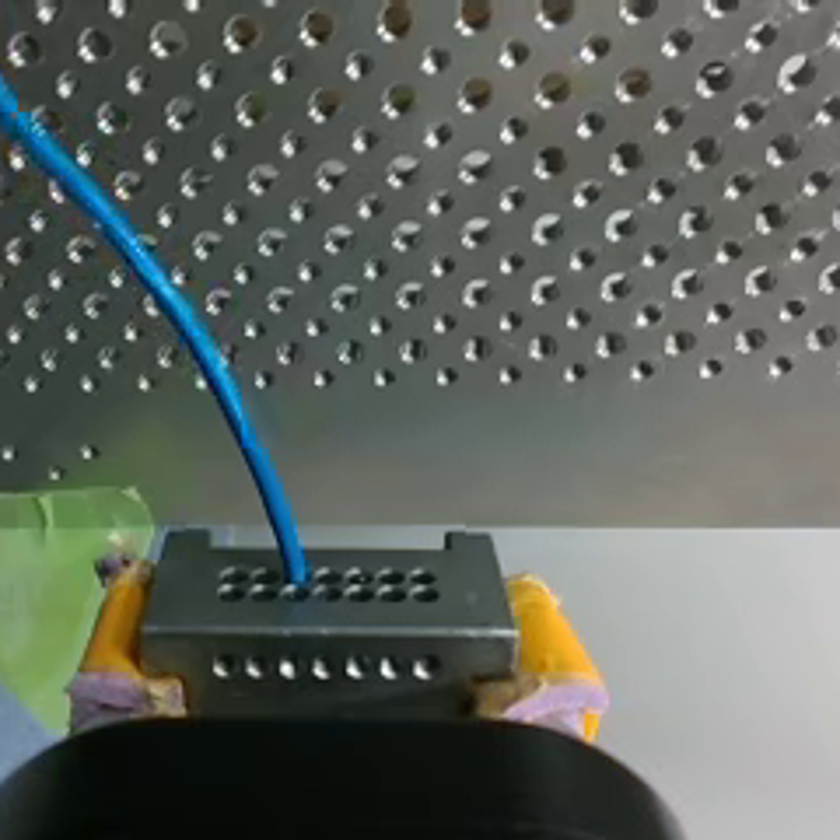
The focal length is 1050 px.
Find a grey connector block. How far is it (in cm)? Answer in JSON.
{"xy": [323, 610], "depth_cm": 12.8}
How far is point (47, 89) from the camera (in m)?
0.292
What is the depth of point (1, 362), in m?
0.359
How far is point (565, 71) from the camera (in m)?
0.273
